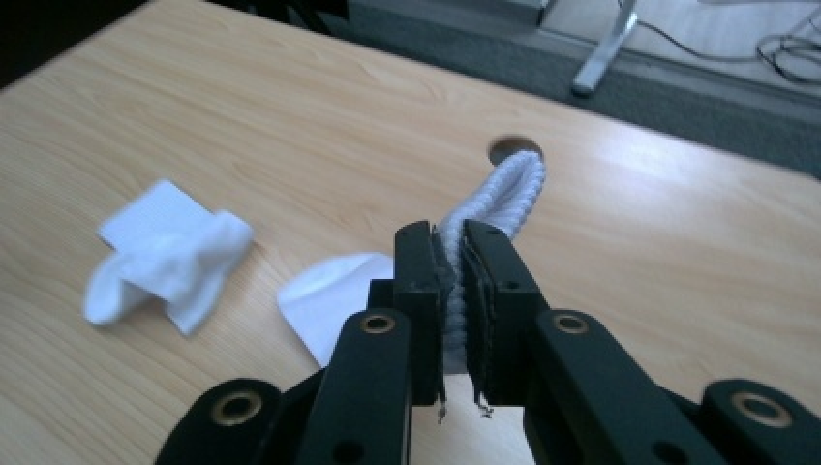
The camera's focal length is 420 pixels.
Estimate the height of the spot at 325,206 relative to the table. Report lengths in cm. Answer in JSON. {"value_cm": 0.0}
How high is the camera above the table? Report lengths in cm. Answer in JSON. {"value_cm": 28.4}
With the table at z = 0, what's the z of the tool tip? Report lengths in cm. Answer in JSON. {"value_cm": 18.5}
